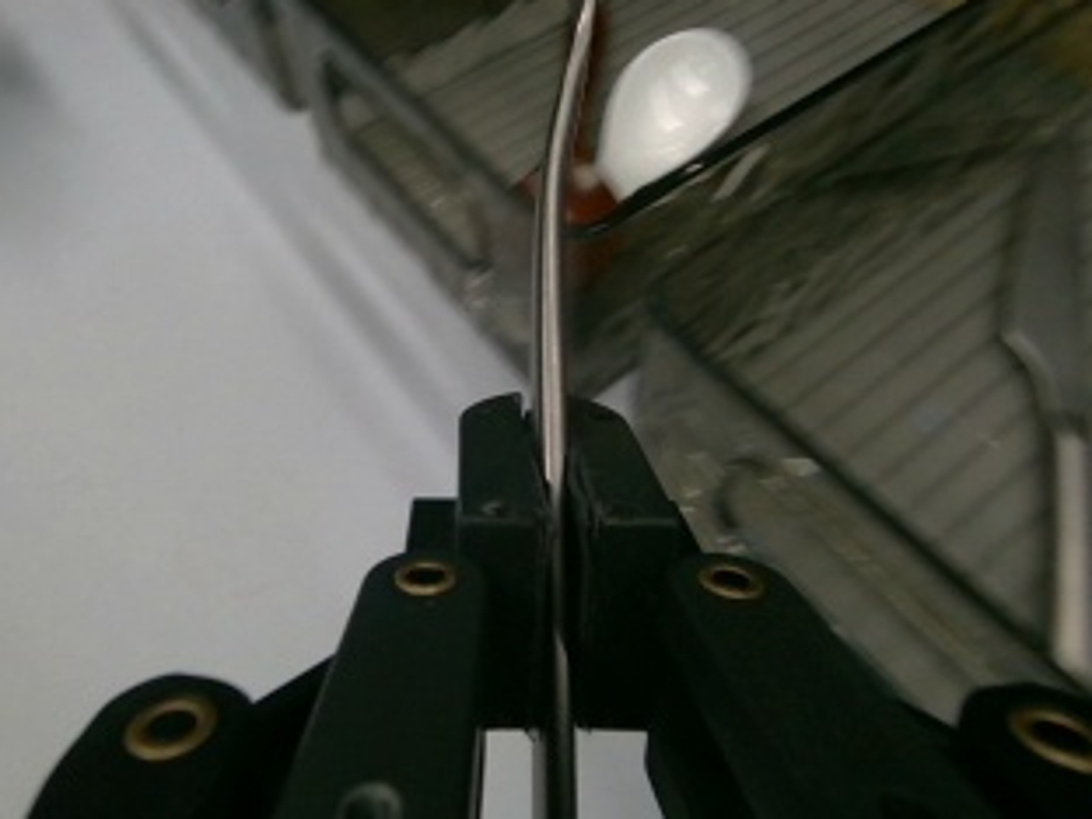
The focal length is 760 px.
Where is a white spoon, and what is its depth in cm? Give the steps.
Position in the image: (677, 99)
Endpoints: (600, 149), (742, 54)
Apparent span = √((742 - 600)² + (149 - 54)²) = 171 px
Actual span ≈ 6.0 cm
Depth = focal length × actual span / apparent span = 760 × 6.0 / 171 = 26.7 cm
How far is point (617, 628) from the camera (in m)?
0.07
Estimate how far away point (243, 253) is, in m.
0.27
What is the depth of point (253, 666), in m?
0.19
